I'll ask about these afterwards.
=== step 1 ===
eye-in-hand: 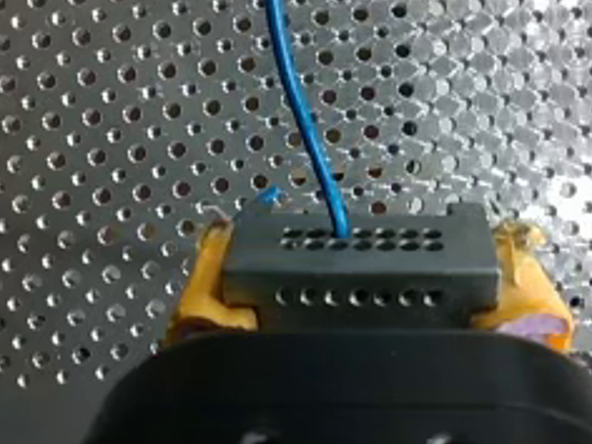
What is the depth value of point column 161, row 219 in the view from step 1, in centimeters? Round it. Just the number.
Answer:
39
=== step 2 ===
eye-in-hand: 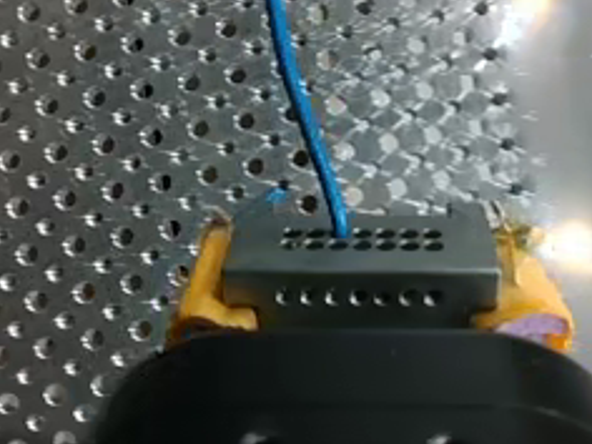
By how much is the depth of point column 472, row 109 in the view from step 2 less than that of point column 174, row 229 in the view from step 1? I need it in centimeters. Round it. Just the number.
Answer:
7
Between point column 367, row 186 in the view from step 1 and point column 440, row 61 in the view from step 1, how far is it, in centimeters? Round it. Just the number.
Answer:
7
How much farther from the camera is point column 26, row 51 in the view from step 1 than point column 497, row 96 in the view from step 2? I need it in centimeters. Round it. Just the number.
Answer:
7
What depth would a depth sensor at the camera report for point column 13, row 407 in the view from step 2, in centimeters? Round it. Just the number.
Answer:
33
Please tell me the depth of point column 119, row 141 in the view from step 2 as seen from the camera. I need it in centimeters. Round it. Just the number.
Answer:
33
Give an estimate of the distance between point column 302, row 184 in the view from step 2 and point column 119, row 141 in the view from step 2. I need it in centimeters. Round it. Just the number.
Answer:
8
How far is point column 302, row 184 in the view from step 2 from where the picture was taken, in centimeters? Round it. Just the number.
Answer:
32
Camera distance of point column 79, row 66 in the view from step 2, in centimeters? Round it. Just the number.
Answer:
33
